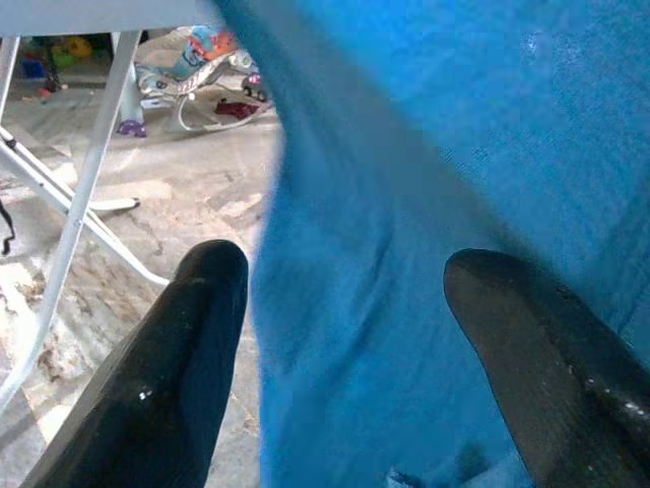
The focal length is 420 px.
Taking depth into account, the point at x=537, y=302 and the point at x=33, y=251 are 1.263 metres apart.
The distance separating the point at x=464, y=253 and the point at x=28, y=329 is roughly 1.061 metres.
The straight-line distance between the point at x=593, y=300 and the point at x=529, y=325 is 0.025 metres.
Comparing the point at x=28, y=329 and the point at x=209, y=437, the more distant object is the point at x=28, y=329.
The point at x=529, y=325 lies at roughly 0.069 metres from the camera.
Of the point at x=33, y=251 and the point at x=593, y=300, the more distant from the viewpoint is the point at x=33, y=251.
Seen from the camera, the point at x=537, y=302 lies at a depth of 0.070 metres.
